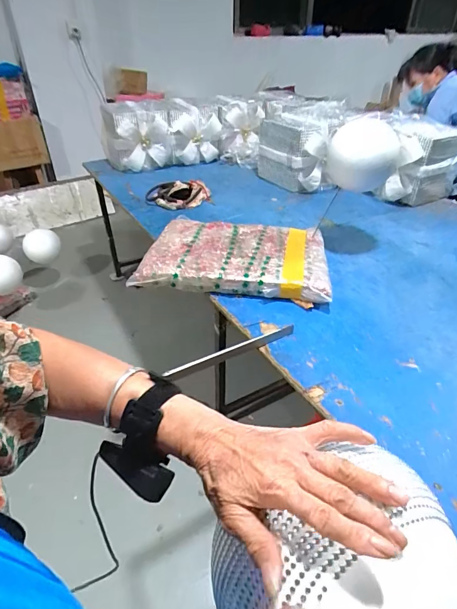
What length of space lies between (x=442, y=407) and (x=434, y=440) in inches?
3.88

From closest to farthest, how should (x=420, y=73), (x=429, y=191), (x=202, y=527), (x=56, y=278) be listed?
1. (x=202, y=527)
2. (x=429, y=191)
3. (x=420, y=73)
4. (x=56, y=278)

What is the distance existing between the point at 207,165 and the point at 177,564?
1826mm

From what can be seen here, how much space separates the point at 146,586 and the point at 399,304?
109.0 cm

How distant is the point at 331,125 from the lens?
5.274ft

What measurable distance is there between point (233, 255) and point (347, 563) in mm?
917

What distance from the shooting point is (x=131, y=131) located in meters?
1.75

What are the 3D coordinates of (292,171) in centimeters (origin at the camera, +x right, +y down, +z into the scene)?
(29.2, -60.2, 171.3)

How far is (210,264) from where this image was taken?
3.420 feet

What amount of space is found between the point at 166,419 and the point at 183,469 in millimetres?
1138

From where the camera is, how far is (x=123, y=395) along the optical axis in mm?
330

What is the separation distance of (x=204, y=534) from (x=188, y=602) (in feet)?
0.57

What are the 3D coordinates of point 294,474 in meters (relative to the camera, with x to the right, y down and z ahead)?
(0.045, 0.117, 0.259)

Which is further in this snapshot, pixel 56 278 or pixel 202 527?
pixel 56 278

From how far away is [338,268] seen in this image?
46.81 inches

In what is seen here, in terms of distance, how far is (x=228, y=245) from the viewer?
1143 mm

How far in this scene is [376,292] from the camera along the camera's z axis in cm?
109.0

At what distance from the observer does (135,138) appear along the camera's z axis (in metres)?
1.80

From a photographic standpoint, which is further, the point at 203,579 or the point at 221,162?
the point at 221,162

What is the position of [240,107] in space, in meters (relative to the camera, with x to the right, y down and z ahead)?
(0.065, -1.052, 2.018)

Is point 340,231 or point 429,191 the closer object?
point 340,231

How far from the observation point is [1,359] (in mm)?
296

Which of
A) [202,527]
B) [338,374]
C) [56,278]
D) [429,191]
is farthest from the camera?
[56,278]
